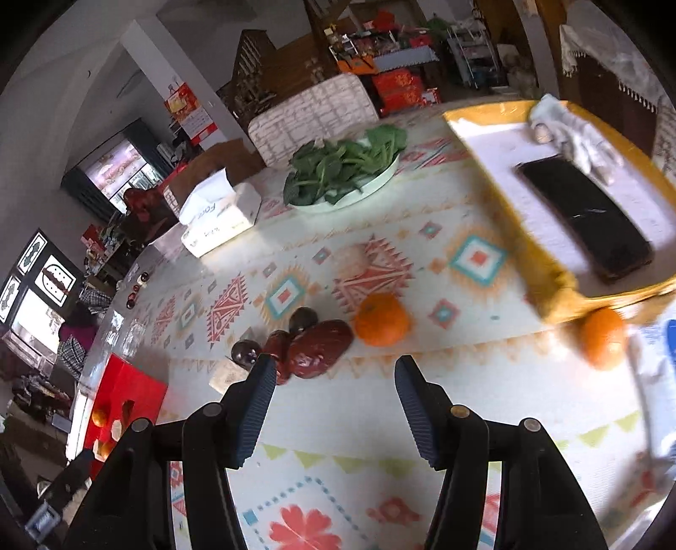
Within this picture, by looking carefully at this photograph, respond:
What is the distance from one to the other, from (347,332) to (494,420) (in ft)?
0.372

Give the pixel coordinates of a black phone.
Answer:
(587, 215)

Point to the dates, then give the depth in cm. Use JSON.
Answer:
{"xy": [321, 348], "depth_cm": 16.9}

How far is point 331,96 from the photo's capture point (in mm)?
630

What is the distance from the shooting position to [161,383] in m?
0.256

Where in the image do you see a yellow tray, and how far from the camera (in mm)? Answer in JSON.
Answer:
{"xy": [545, 271], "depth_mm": 110}

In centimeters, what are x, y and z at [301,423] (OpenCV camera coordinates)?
(-2.4, 9.3, 16.8)

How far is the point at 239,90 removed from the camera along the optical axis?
2564mm

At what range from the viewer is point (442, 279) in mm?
184

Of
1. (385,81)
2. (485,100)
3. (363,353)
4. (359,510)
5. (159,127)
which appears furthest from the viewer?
(159,127)

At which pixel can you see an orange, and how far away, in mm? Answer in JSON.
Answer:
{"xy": [381, 319], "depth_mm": 158}

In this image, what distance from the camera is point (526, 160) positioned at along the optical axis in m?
0.207

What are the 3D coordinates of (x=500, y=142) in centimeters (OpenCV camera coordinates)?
(21.7, -19.5, 24.5)

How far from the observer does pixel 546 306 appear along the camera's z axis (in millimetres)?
115

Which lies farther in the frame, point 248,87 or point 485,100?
point 248,87

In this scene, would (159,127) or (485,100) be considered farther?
(159,127)

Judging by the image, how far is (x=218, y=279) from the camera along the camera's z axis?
0.348m

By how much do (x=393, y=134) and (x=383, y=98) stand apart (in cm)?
190.2

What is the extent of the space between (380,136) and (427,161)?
2.98 inches

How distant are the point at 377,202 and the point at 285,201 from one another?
0.431ft

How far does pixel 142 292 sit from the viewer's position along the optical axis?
1.786ft
